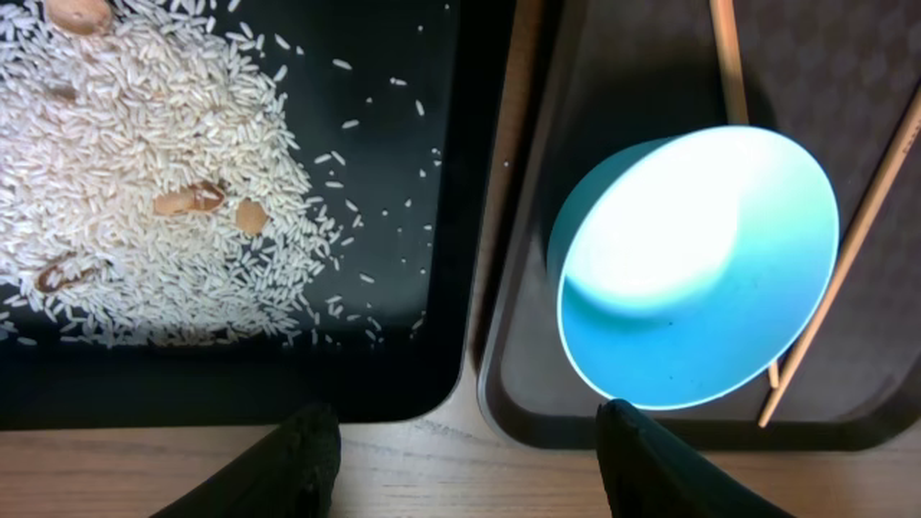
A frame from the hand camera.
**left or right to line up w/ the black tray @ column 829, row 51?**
In this image, the black tray @ column 829, row 51 sits on the gripper's right.

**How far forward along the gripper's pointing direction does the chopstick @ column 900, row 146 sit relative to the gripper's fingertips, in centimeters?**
Projected onto the approach axis, the distance from the fingertips to the chopstick @ column 900, row 146 comes to 16.0 cm.

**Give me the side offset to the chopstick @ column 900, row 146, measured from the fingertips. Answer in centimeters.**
Centering the tool tip on the chopstick @ column 900, row 146 calls for a sideways translation of 21.6 cm right.

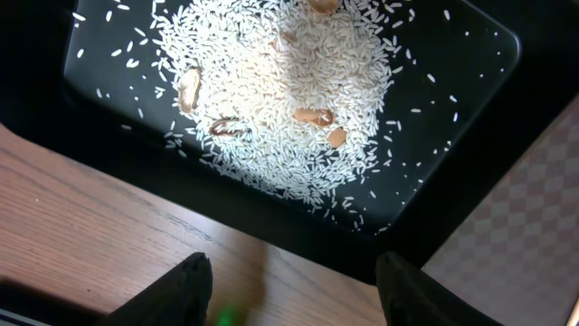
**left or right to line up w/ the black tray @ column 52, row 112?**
In this image, the black tray @ column 52, row 112 sits on the gripper's left.

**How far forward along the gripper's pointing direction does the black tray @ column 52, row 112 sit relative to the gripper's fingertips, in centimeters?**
Projected onto the approach axis, the distance from the fingertips to the black tray @ column 52, row 112 comes to 10.3 cm.

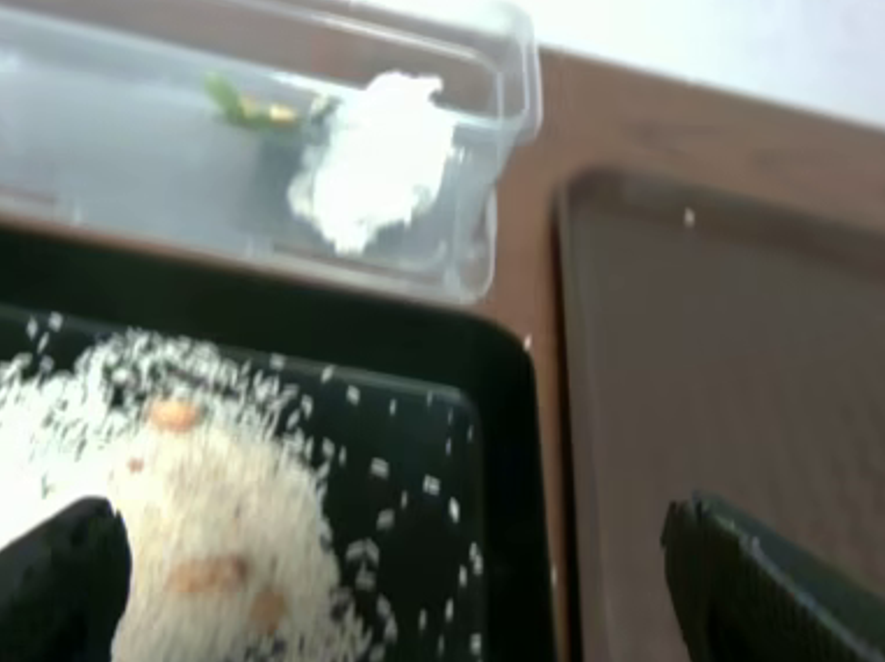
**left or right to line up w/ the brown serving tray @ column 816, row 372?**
In this image, the brown serving tray sits on the gripper's right.

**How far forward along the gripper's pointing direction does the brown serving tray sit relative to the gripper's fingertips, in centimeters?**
Projected onto the approach axis, the distance from the fingertips to the brown serving tray comes to 25.6 cm.

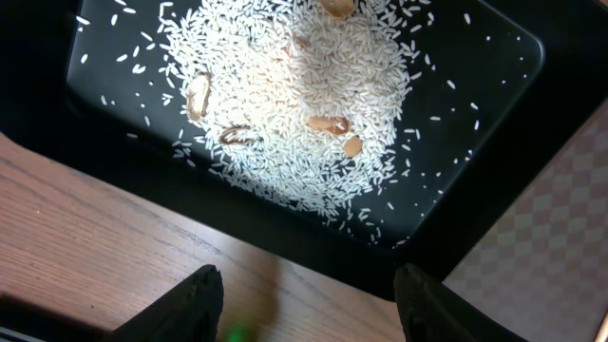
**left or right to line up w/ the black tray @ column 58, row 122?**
In this image, the black tray @ column 58, row 122 sits on the gripper's left.

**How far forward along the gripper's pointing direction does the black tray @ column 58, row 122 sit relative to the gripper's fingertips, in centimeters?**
Projected onto the approach axis, the distance from the fingertips to the black tray @ column 58, row 122 comes to 10.4 cm.

